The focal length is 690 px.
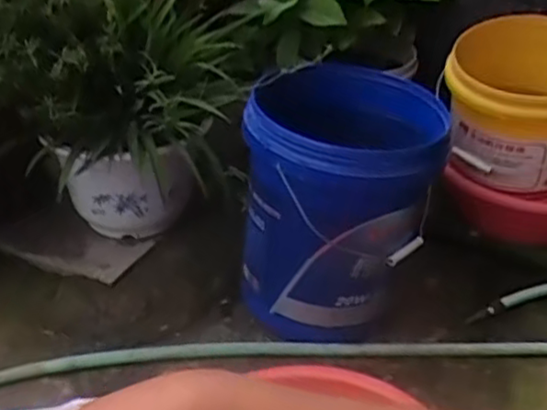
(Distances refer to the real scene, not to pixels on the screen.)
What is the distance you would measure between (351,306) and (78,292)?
1.488 feet

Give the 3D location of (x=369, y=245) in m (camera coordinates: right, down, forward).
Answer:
(0.138, 0.059, 1.001)

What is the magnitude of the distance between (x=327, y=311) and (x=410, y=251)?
6.25 inches

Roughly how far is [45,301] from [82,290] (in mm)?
70

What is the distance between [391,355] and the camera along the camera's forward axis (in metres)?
1.10

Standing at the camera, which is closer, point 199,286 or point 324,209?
point 324,209

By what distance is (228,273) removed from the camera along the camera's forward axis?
50.88 inches

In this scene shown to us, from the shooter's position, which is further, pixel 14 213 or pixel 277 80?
pixel 14 213

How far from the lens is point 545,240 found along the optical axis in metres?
1.23

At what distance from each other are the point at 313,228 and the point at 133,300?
13.82 inches

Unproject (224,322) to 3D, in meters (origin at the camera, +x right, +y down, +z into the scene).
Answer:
(-0.084, 0.201, 1.175)

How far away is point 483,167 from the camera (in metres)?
1.18

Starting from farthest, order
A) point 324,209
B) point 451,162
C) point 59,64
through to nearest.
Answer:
1. point 451,162
2. point 59,64
3. point 324,209

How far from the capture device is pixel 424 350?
3.637 ft

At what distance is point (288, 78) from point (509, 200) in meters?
0.44

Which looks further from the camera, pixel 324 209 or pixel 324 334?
pixel 324 334

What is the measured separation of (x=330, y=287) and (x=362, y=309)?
7.3 centimetres

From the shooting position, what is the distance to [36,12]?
1.08m

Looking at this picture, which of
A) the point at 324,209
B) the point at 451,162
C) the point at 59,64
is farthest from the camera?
the point at 451,162

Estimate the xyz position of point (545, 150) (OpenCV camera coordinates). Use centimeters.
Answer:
(42.9, -8.6, 110.6)

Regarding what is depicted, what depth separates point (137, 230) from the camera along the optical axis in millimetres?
1272

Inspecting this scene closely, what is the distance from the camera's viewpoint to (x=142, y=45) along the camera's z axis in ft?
3.79

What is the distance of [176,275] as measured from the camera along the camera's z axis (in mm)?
1146
